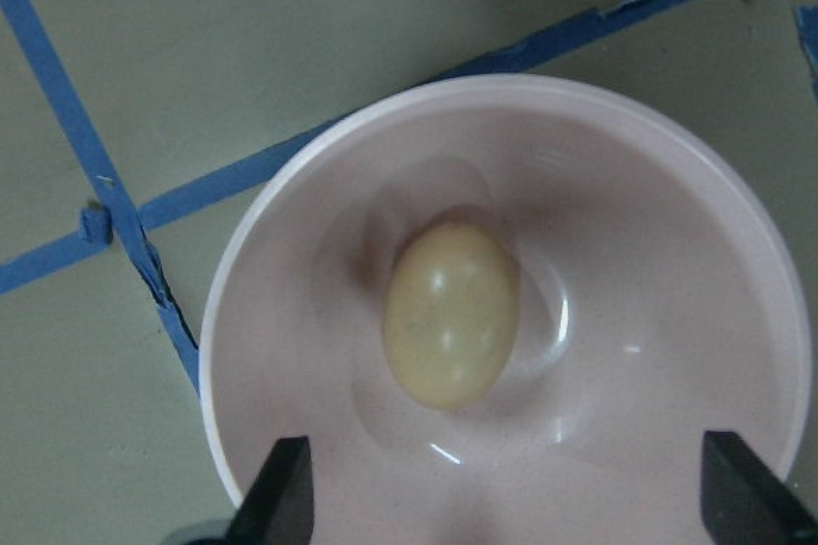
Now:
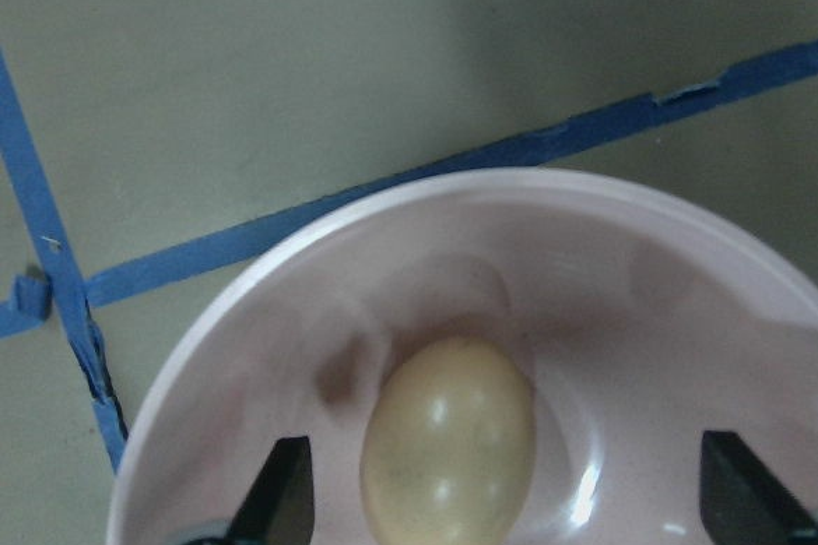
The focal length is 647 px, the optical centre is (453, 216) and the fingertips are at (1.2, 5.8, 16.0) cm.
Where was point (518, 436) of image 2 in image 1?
[503, 295]
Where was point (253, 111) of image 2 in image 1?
[260, 53]
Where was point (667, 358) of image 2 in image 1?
[621, 228]
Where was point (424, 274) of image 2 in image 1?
[417, 175]
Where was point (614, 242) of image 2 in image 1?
[572, 136]
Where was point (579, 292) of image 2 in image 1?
[546, 181]
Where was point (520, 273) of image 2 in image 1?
[496, 168]
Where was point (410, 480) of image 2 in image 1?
[421, 332]
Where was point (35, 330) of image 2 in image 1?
[102, 253]
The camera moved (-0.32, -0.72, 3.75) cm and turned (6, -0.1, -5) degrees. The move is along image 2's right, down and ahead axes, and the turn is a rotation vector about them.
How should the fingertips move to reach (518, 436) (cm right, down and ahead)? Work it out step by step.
Same point in image 1: (503, 295)
Lens distortion: small
Without the rotation = (503, 295) rotated by (-6, 0.1, 5) degrees = (495, 369)
Shift in y = 369 - 436 = -67 px
Pixels from centre = 369 - 216 = 153 px
Depth = (focal length * move down - pixels from centre * move ahead) / shift = (647 * (-0.72) - 153 * 3.75) / (-67) = (-465.84 - 573.75) / (-67) = -1039.59 / (-67) = 15.5 cm
Right of the camera = (x - centre x) * depth / focal length = (518 - 453) * 15.5 / 647 = 1.6 cm
Down from the camera = (y - centre y) * depth / focal length = (436 - 216) * 15.5 / 647 = 5.3 cm
From the fingertips = (right, down, depth) - fingertips = (1.6, 5.3, 15.5) - (1.2, 5.8, 16.0) = (0.4, -0.5, -0.5) cm
If I closed now, would that point be between the fingertips? yes
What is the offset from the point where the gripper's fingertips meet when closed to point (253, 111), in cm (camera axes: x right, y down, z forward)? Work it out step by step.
Same point in image 1: (260, 53)
Lens distortion: small
Without the rotation = (260, 53) rotated by (-6, 0.1, 5) degrees = (277, 108)
Shift in x = 277 - 253 = 24 px
Pixels from centre = 277 - 453 = -176 px
Depth = (focal length * move right - pixels from centre * move ahead) / shift = (647 * (-0.32) - (-176) * 3.75) / 24 = (-207.04 - (-660)) / 24 = 452.96 / 24 = 18.9 cm
Right of the camera = (x - centre x) * depth / focal length = (253 - 453) * 18.9 / 647 = -5.8 cm
Down from the camera = (y - centre y) * depth / focal length = (111 - 216) * 18.9 / 647 = -3.1 cm
From the fingertips = (right, down, depth) - fingertips = (-5.8, -3.1, 18.9) - (1.2, 5.8, 16.0) = (-7.0, -8.9, 2.9) cm
If I closed now, would that point be between the fingertips? no
